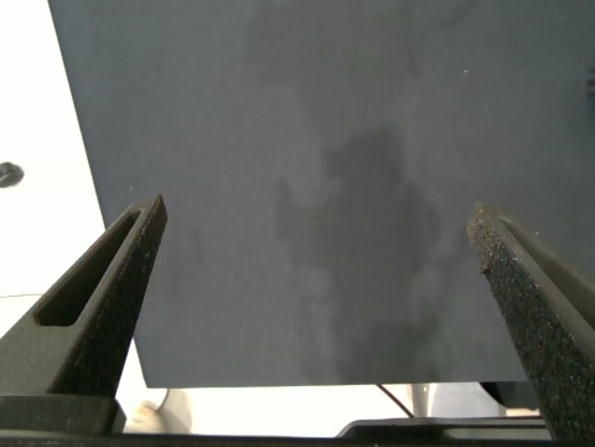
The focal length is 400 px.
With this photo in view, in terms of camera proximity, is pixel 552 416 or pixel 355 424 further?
pixel 355 424

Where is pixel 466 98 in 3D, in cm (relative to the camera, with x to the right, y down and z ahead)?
(12.5, -9.2, 30.0)

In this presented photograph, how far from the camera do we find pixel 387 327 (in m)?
0.352

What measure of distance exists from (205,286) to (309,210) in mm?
122

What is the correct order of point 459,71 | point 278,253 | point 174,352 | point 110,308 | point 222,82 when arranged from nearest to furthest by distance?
point 110,308
point 459,71
point 222,82
point 278,253
point 174,352

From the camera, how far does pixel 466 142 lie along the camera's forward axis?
307 millimetres

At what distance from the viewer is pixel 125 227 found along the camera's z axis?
10.3 centimetres

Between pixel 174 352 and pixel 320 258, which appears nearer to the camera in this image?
pixel 320 258

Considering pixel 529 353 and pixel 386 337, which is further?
pixel 386 337

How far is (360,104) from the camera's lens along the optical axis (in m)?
0.313

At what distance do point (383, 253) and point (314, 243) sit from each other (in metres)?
0.058

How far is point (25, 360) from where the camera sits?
0.067 metres

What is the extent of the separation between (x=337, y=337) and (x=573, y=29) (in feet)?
0.956

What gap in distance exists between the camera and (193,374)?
1.292 ft

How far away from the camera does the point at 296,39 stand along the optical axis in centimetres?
30.9

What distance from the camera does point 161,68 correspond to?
330mm

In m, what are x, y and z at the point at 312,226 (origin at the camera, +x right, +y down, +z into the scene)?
(0.013, 0.003, 0.342)

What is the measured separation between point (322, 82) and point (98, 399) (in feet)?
0.953

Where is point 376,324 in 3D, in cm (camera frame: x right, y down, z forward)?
(6.8, 8.8, 35.3)

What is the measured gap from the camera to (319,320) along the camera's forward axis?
0.361 meters

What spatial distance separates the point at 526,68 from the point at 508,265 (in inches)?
9.68

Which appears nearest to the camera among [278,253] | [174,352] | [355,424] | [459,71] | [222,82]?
[459,71]

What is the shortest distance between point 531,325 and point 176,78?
0.316 m
